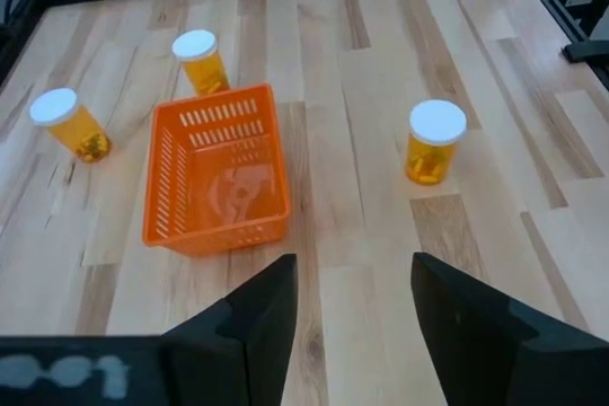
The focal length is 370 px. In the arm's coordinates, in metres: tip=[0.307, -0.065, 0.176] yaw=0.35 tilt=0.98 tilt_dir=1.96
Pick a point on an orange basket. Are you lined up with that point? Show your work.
Orange basket: at (218, 193)
Spot straight below the gripper: (357, 385)
Error right in the picture: about -0.126 m
Error up in the picture: about 0.169 m
Picture right, in the arm's axes = (cos(yaw), sin(yaw)) = (cos(0.35), sin(0.35)) = (0.939, 0.343)
Picture up, in the arm's axes = (-sin(yaw), cos(yaw)) = (-0.343, 0.939)
Move = error right * picture right + error up * picture up = -0.126 * (0.939, 0.343) + 0.169 * (-0.343, 0.939) = (-0.176, 0.115) m
New position = tip + move = (0.307, -0.065) + (-0.176, 0.115) = (0.131, 0.050) m
Distance to move = sqrt((-0.176)^2 + 0.115^2) = 0.210 m
Lined up (within 0.02 m)? 0.210 >= 0.02, so no
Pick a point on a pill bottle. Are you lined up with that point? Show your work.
Pill bottle: at (439, 123)
Spot straight below the gripper: (357, 385)
Error right in the picture: about 0.074 m
Error up in the picture: about 0.175 m
Picture right, in the arm's axes = (cos(yaw), sin(yaw)) = (cos(0.35), sin(0.35)) = (0.939, 0.343)
Picture up, in the arm's axes = (-sin(yaw), cos(yaw)) = (-0.343, 0.939)
Move = error right * picture right + error up * picture up = 0.074 * (0.939, 0.343) + 0.175 * (-0.343, 0.939) = (0.009, 0.190) m
New position = tip + move = (0.307, -0.065) + (0.009, 0.190) = (0.316, 0.125) m
Distance to move = sqrt(0.009^2 + 0.190^2) = 0.190 m
Lined up (within 0.02 m)? 0.190 >= 0.02, so no
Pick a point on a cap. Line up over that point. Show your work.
Cap: at (195, 44)
Spot straight below the gripper: (357, 385)
Error right in the picture: about -0.152 m
Error up in the picture: about 0.308 m
Picture right, in the arm's axes = (cos(yaw), sin(yaw)) = (cos(0.35), sin(0.35)) = (0.939, 0.343)
Picture up, in the arm's axes = (-sin(yaw), cos(yaw)) = (-0.343, 0.939)
Move = error right * picture right + error up * picture up = -0.152 * (0.939, 0.343) + 0.308 * (-0.343, 0.939) = (-0.248, 0.237) m
New position = tip + move = (0.307, -0.065) + (-0.248, 0.237) = (0.059, 0.172) m
Distance to move = sqrt((-0.248)^2 + 0.237^2) = 0.343 m
Lined up before the move (within 0.02 m)? 0.343 >= 0.02, so no
